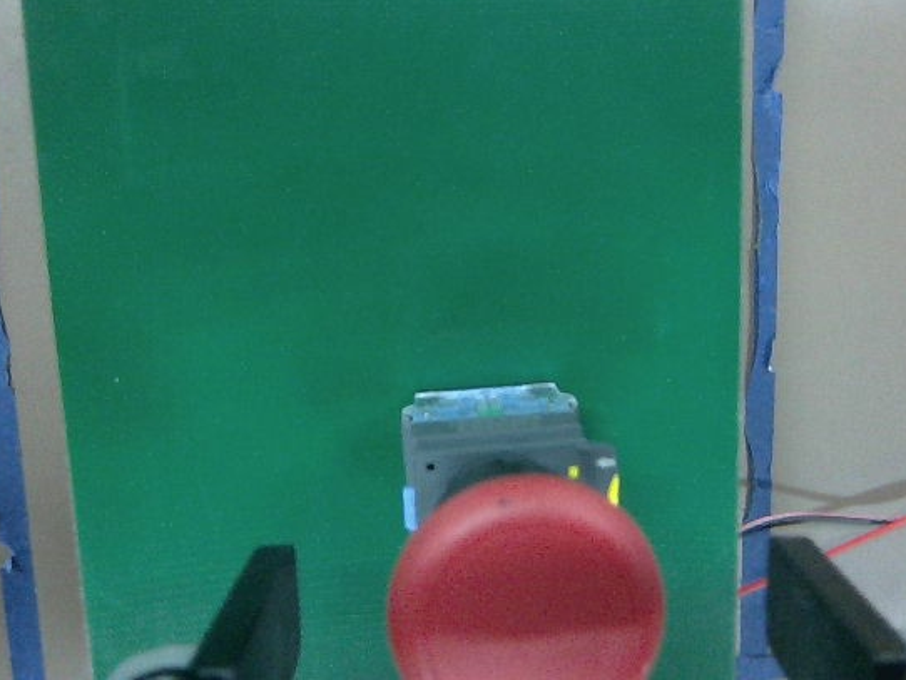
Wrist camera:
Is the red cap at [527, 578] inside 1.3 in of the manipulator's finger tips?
yes
